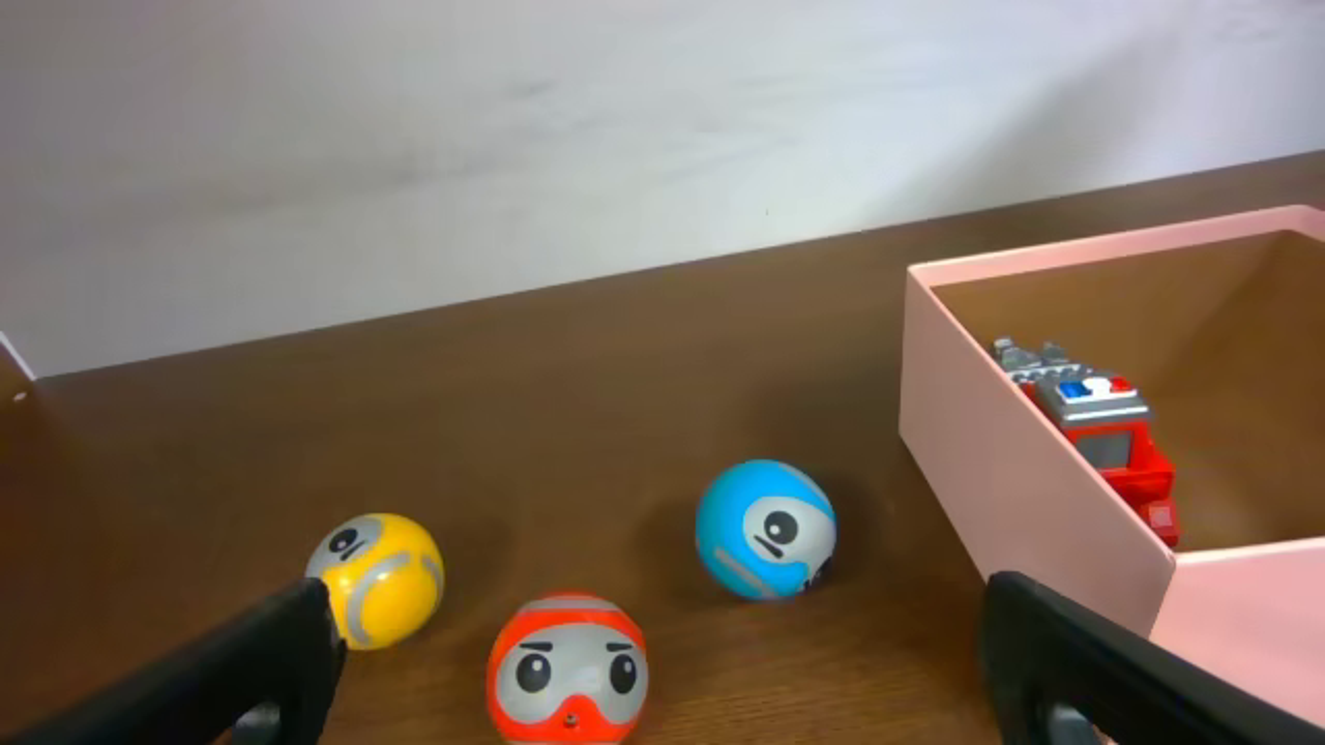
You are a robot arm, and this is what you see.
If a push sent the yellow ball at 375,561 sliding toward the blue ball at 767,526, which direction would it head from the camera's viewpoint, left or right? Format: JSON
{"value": "right"}
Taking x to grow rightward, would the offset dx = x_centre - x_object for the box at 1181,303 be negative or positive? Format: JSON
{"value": "negative"}
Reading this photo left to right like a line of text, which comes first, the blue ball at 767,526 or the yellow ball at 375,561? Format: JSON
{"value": "the yellow ball"}
